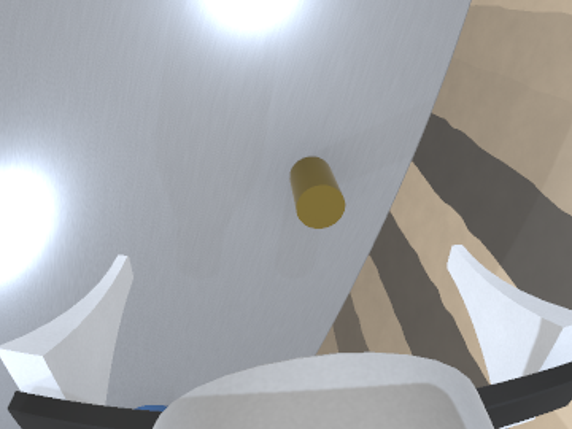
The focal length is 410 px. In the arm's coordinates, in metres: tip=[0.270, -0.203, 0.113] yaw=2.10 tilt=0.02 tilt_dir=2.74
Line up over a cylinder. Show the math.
Cylinder: pixel (316, 193)
Going straight down, the gripper lands at: (271, 122)
Error right in the picture: about 0.023 m
Error up in the picture: about -0.028 m
Picture right, in the arm's axes = (cos(yaw), sin(yaw)) = (cos(2.10), sin(2.10)) = (-0.505, 0.863)
Picture up, in the arm's axes = (-sin(yaw), cos(yaw)) = (-0.863, -0.505)
Move = error right * picture right + error up * picture up = 0.023 * (-0.505, 0.863) + (-0.028) * (-0.863, -0.505) = (0.013, 0.034) m
New position = tip + move = (0.270, -0.203) + (0.013, 0.034) = (0.283, -0.169) m
Distance to move = sqrt(0.013^2 + 0.034^2) = 0.036 m
Lined up before moving (within 0.02 m)? 0.036 >= 0.02, so no
